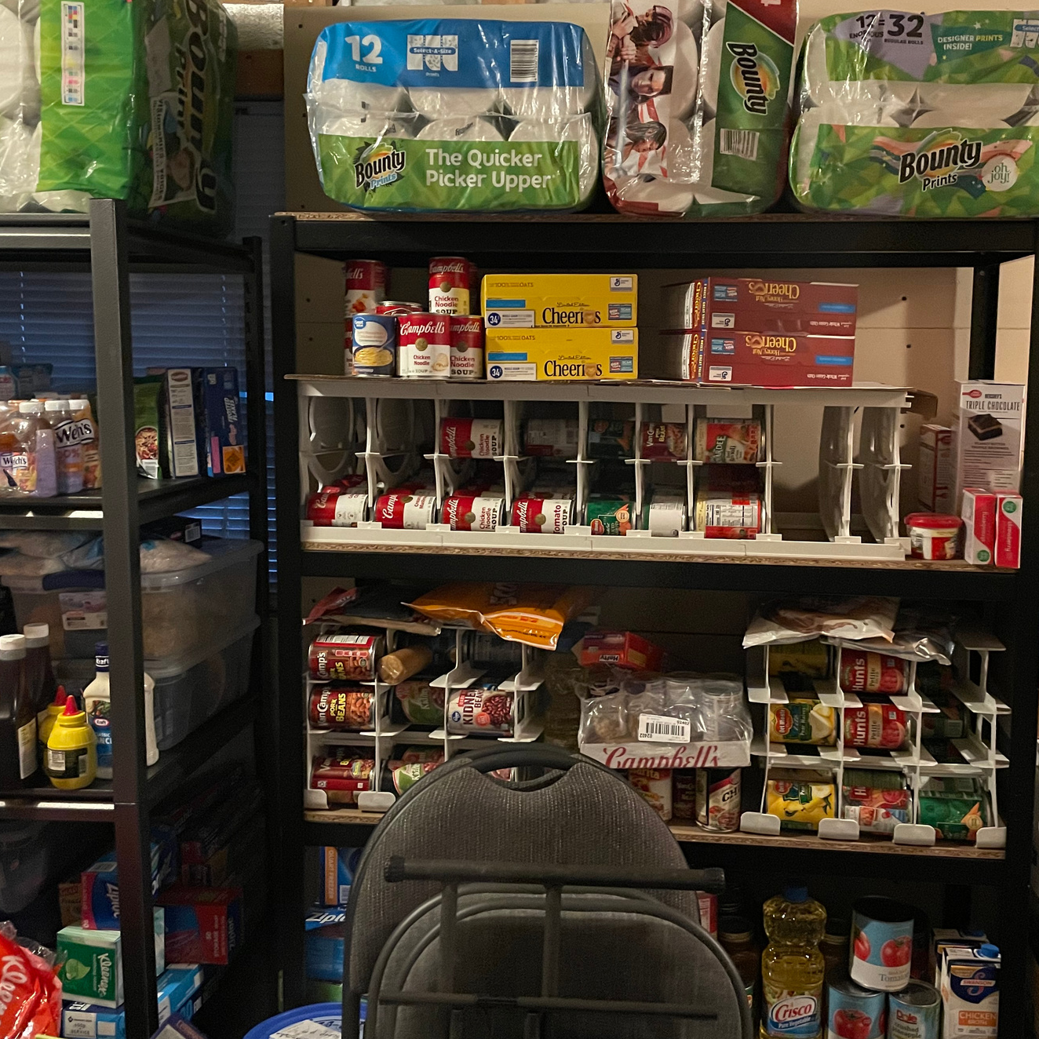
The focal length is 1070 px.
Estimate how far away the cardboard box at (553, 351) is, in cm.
218.0
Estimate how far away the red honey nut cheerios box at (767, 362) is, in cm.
215.4
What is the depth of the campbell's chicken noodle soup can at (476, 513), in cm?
227.7
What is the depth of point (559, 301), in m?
2.174
